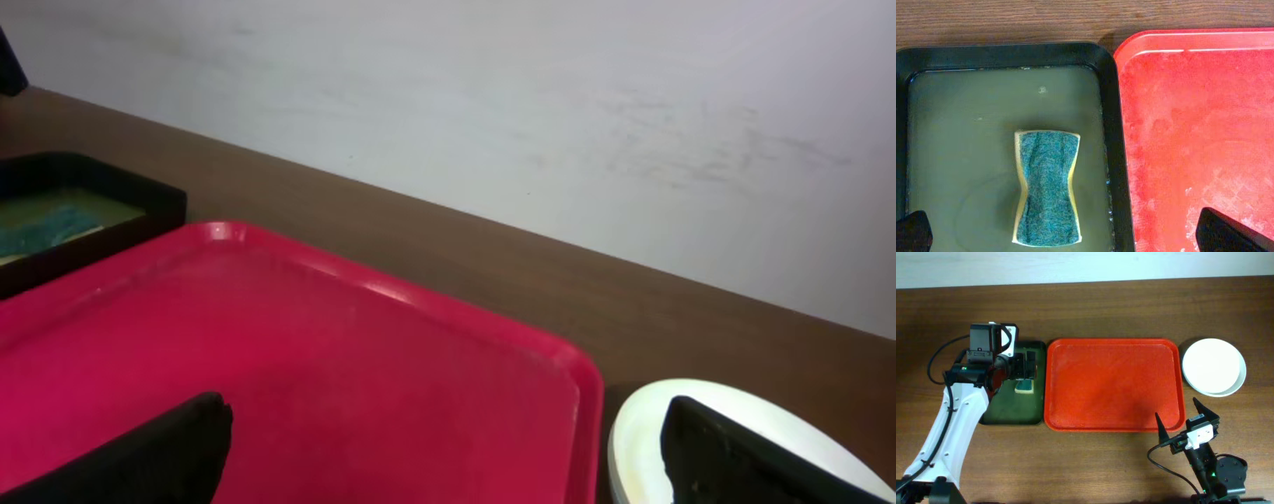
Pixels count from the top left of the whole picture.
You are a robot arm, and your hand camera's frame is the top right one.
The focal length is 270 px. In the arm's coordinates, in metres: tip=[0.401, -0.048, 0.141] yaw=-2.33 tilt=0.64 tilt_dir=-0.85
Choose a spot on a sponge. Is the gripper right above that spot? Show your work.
Sponge: at (1047, 186)
Where the gripper would land: (1053, 198)
Error right in the image ≈ -0.005 m
Error up in the image ≈ 0.010 m
Image right, in the arm's axes = (cos(yaw), sin(yaw)) = (cos(-2.33), sin(-2.33)) = (-0.688, -0.725)
Image up, in the arm's axes = (-sin(yaw), cos(yaw)) = (0.725, -0.688)
Move = error right · image right + error up · image up = -0.005 · (-0.688, -0.725) + 0.010 · (0.725, -0.688) = (0.011, -0.003) m
Goal = tip + move = (0.401, -0.048) + (0.011, -0.003) = (0.412, -0.051) m
Distance to move = √(0.011² + (-0.003)²) = 0.011 m
Lined up (within 0.02 m)? 0.011 < 0.02, so yes
